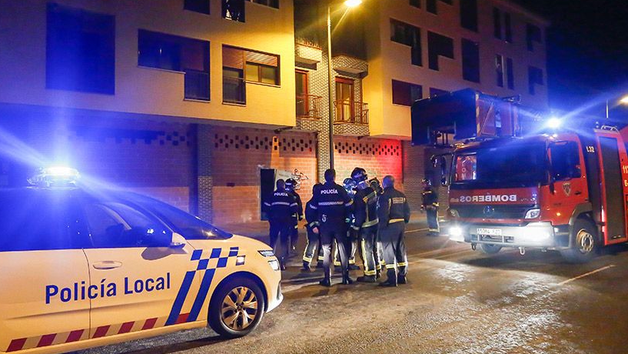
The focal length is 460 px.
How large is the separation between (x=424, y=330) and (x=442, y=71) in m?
23.2

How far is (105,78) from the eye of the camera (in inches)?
567

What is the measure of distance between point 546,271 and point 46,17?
14.4m

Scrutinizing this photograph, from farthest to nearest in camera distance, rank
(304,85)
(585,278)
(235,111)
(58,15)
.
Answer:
(304,85), (235,111), (58,15), (585,278)

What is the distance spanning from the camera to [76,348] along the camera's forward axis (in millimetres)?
3832

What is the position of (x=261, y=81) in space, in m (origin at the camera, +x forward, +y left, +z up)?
(18.14, 2.10, 3.74)

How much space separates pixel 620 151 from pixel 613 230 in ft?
5.76

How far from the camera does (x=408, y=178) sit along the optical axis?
2532 centimetres

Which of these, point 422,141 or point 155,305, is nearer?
point 155,305

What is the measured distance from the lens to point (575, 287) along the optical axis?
740 cm

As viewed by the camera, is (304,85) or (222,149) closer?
(222,149)

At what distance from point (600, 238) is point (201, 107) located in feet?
39.3

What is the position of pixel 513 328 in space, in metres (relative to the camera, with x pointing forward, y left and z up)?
(5.33, -2.15, -1.66)

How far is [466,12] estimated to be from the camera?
2891 cm

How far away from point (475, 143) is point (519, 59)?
2589 centimetres

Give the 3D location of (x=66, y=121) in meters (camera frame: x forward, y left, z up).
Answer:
(14.01, 7.87, 1.75)

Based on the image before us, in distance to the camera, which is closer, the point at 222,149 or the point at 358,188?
the point at 358,188

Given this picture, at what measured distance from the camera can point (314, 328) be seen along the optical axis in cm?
524

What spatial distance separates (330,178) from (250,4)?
12.4 meters

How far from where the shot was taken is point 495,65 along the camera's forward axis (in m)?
30.3

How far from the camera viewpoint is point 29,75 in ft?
41.7

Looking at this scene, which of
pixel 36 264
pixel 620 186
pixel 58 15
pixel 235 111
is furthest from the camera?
pixel 235 111

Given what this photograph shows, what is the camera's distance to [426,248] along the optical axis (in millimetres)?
12061
